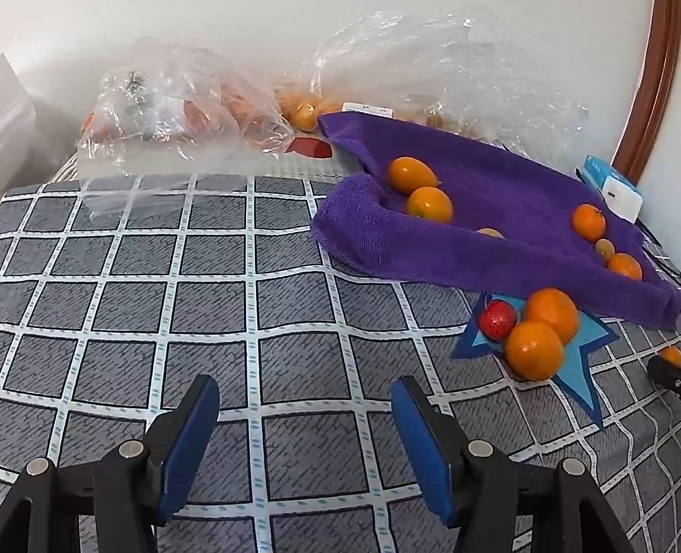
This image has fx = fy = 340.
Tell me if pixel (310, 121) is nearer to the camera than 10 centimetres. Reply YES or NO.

NO

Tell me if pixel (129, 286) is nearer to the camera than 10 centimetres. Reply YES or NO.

NO

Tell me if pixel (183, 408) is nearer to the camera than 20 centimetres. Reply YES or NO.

YES

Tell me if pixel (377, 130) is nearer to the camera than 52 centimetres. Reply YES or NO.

YES

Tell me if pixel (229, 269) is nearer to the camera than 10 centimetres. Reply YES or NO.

NO

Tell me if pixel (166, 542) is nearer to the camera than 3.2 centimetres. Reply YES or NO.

NO

